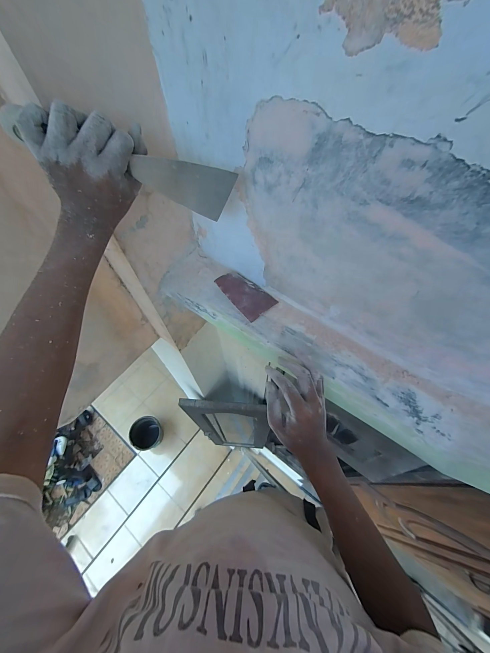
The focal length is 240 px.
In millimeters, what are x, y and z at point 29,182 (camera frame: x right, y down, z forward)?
(-260, -173, 295)

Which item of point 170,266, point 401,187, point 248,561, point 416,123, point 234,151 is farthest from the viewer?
point 170,266

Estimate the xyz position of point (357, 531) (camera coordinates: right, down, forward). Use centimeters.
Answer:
(14.4, 26.1, 31.1)

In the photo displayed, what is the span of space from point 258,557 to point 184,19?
519mm

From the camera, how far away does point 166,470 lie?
2.451 metres

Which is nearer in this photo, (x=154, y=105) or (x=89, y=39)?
(x=89, y=39)

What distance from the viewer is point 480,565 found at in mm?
1067

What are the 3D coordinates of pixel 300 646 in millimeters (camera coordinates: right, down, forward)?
(38, 217, 166)

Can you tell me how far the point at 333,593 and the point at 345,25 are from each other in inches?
18.04

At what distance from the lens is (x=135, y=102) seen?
0.903 feet

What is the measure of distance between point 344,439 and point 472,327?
1.960 feet

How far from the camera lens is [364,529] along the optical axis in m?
0.311

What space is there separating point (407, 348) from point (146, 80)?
454 mm

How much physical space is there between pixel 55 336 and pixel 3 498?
134 mm

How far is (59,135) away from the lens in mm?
207

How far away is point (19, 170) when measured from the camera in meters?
0.282

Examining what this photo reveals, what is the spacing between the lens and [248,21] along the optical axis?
0.201 meters

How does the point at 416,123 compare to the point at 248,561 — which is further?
the point at 248,561

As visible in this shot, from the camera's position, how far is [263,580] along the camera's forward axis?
21.9 centimetres

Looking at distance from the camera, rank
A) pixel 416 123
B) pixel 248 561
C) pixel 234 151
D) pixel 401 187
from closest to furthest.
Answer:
pixel 416 123, pixel 401 187, pixel 248 561, pixel 234 151

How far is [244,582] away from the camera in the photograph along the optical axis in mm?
217

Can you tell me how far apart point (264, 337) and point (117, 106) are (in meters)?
0.334

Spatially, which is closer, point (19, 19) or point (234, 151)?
point (19, 19)
